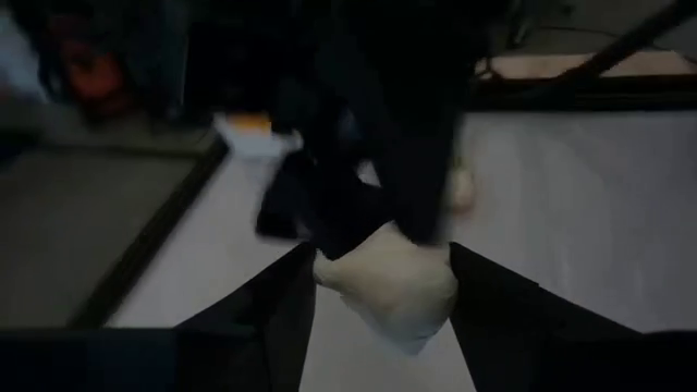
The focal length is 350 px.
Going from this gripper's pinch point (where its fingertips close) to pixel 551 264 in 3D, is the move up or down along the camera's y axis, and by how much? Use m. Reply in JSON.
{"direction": "down", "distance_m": 0.049}

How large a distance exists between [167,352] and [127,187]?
2.421m

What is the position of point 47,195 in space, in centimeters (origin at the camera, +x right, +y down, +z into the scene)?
(-187.8, -2.7, 215.6)

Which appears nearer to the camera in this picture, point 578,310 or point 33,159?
point 578,310

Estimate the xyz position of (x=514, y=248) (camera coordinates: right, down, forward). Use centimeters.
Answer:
(18.2, 5.5, 39.1)

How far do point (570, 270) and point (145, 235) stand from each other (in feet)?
1.741

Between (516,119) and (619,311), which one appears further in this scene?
(516,119)

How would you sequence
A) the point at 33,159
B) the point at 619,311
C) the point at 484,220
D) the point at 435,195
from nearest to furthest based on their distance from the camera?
the point at 435,195 → the point at 619,311 → the point at 484,220 → the point at 33,159

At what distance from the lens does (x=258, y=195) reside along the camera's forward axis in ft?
1.719

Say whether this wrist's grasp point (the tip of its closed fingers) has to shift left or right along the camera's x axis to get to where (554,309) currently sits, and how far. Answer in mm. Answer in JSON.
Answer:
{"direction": "right", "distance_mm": 28}

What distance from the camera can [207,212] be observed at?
51.7cm

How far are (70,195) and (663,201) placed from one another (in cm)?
268.6

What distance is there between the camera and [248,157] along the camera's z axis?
57.8 cm

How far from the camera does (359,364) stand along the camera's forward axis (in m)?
0.336

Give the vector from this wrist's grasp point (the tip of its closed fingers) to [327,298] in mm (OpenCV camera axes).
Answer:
(-36, 90, 280)

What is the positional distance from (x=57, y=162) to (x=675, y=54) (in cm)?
313.5

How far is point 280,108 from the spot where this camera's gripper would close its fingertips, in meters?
0.085

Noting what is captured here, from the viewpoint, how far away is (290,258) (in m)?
0.089

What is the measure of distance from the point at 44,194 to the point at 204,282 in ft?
8.062

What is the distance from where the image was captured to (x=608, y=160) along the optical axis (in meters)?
0.455

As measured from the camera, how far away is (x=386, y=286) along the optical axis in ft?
0.301

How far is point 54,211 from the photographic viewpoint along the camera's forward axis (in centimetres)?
203.1

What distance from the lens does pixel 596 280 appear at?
35.0cm

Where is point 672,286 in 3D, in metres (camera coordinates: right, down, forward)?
(0.306, 0.083, 0.332)

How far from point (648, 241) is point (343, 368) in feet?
1.124

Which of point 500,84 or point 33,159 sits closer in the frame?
point 500,84

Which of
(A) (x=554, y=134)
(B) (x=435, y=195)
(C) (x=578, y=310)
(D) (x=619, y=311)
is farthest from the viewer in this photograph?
(A) (x=554, y=134)
